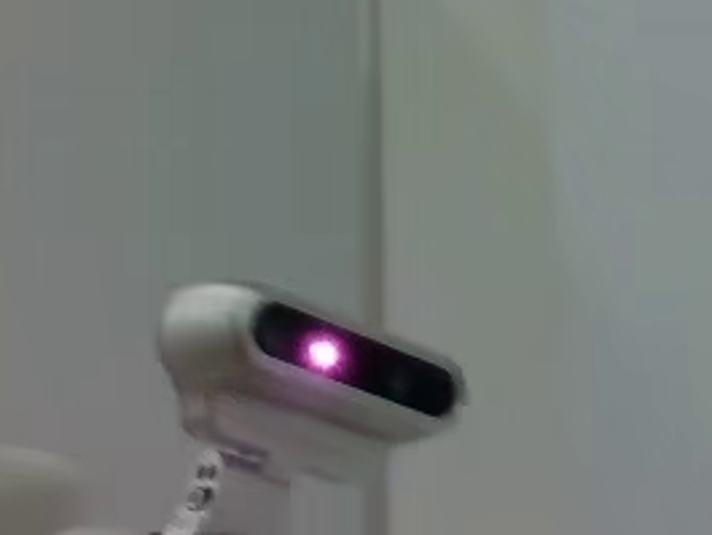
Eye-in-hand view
### Give me the direct distance from the point at x=656, y=87 to the point at x=213, y=200. Use metres.
0.64

### What is the distance between the camera and the point at x=4, y=157? Use metres.
1.53

### The point at x=4, y=157 from the point at x=353, y=197, distance? Use metres.
0.33

